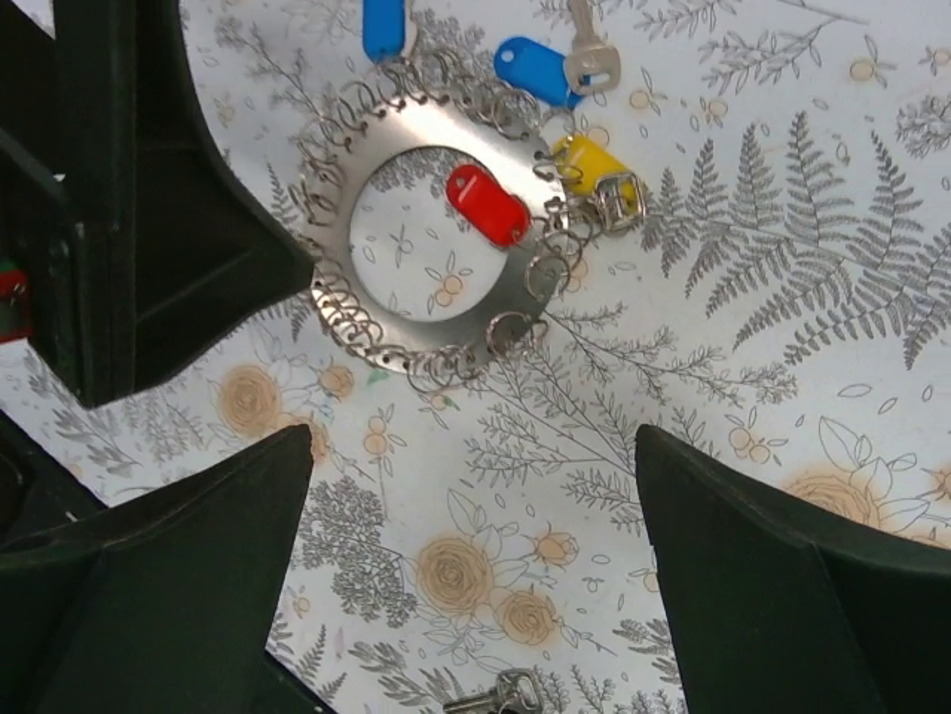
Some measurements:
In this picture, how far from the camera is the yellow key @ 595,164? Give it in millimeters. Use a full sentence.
The yellow key @ 595,164 is at a depth of 265 millimeters.

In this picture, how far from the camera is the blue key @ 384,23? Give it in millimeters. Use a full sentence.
The blue key @ 384,23 is at a depth of 288 millimeters.

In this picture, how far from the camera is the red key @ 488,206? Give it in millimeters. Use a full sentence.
The red key @ 488,206 is at a depth of 276 millimeters.

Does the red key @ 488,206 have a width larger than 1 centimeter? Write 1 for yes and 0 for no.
1

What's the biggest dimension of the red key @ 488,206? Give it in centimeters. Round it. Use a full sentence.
Along its longest axis, the red key @ 488,206 measures 5 centimeters.

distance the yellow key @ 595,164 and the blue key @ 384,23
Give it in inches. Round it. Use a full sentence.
Measured in 3D, the distance from the yellow key @ 595,164 to the blue key @ 384,23 is 5 inches.

